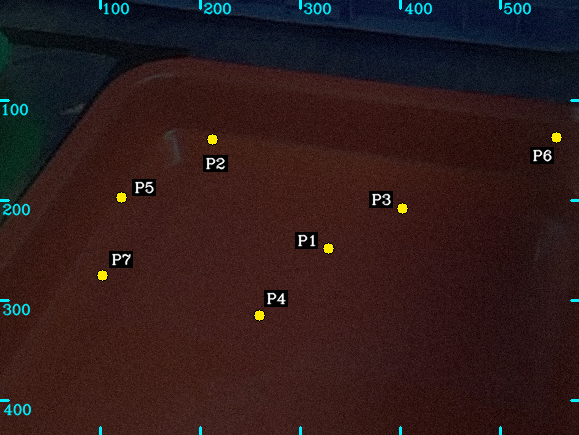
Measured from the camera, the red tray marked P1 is 0.441 metres away.
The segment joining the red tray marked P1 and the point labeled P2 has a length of 0.100 metres.
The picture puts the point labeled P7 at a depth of 0.440 metres.
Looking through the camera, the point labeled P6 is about 0.447 metres away.
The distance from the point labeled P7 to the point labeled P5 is 0.052 metres.
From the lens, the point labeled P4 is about 0.415 metres away.
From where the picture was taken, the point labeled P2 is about 0.502 metres away.
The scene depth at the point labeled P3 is 0.455 metres.
